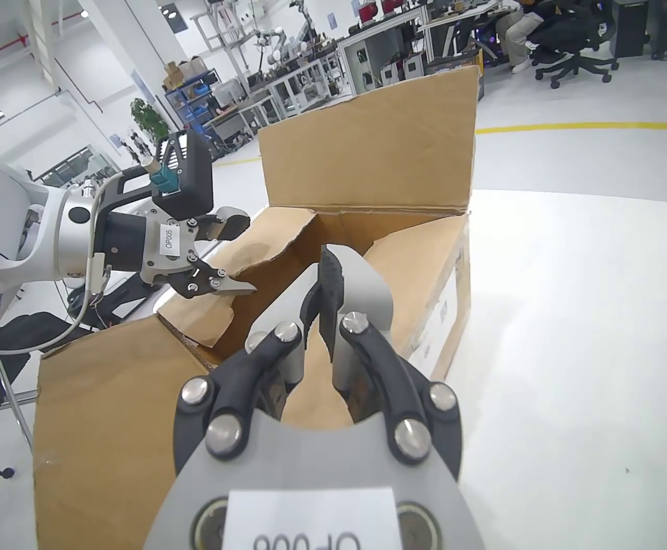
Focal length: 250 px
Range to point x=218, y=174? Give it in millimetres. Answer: 4050 mm
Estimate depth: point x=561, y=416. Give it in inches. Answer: 8.4 in
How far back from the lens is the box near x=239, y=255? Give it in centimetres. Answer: 34.3 cm
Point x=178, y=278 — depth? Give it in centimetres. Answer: 24.8 cm
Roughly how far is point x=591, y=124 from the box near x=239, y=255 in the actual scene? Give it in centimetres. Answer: 228.4 cm
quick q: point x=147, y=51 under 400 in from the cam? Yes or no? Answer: yes
